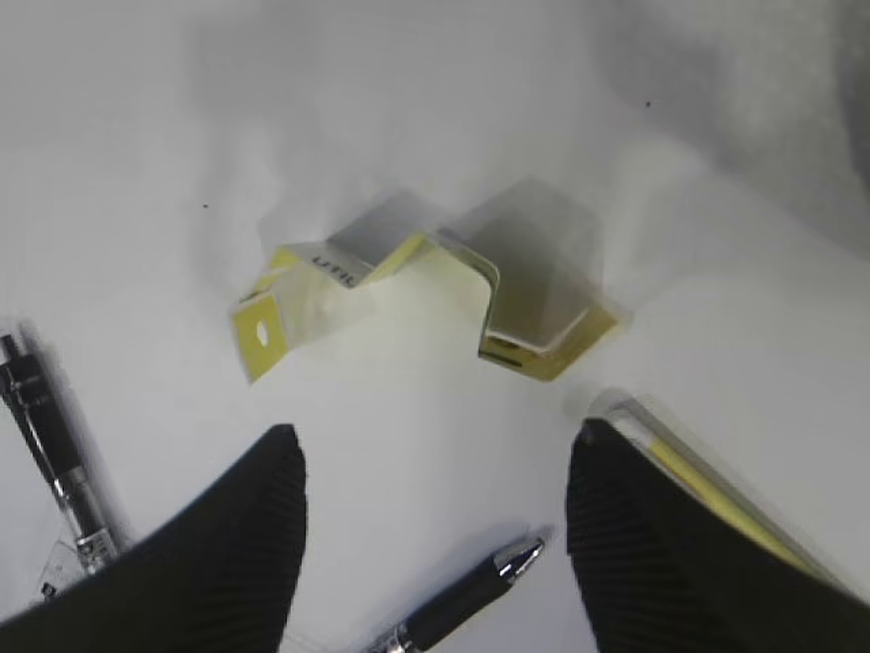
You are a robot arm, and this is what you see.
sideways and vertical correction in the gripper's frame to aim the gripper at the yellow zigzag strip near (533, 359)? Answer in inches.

1.2 inches to the right; 0.9 inches down.

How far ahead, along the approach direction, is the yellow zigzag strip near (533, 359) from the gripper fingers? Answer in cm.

6.8 centimeters.

